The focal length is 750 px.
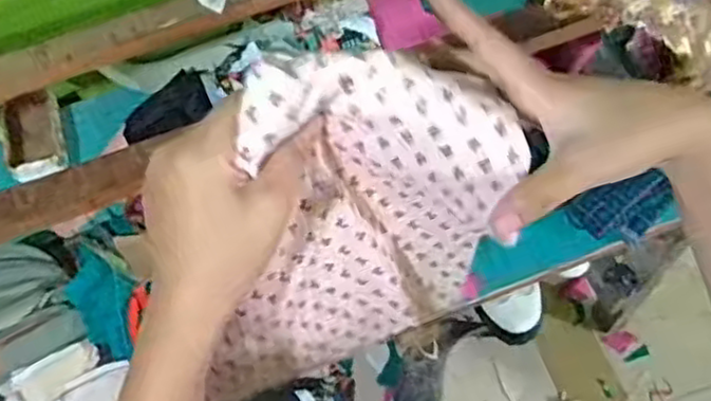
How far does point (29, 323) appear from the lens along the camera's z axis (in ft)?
2.533

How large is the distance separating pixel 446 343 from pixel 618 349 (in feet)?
1.042

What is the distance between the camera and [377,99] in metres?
0.345

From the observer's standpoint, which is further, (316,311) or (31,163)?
(31,163)

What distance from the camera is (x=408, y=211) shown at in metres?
0.432

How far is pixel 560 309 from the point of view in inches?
54.92

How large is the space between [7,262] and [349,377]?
2.231 feet

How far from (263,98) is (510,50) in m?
0.130

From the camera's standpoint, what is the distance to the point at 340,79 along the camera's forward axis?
0.339 metres

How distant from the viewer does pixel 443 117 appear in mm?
347

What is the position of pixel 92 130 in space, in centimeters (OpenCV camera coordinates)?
(-33.5, -8.9, 95.2)

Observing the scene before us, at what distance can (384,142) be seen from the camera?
364 mm

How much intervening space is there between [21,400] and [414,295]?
50.7cm

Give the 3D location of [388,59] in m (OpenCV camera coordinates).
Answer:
(0.015, -0.065, 0.345)

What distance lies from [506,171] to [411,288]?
0.470 ft

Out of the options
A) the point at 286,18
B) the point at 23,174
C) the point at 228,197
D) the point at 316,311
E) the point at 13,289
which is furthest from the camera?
the point at 286,18

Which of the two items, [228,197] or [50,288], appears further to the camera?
[50,288]

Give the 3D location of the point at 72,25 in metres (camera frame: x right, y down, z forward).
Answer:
(-0.264, -0.162, 0.696)

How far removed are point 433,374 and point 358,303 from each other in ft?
2.940

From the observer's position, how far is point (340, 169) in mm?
398

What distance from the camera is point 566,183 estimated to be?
0.355 meters

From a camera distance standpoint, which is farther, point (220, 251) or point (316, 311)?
point (316, 311)

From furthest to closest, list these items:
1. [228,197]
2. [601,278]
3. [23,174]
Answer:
[601,278]
[23,174]
[228,197]
